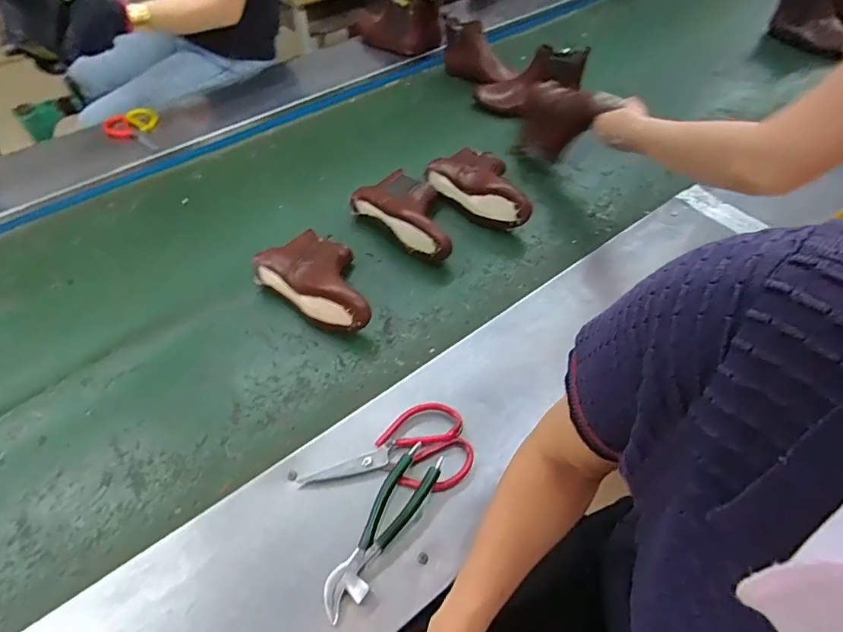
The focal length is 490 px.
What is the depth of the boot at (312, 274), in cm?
78.2
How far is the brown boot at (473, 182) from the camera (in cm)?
90.4
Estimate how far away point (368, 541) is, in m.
0.525
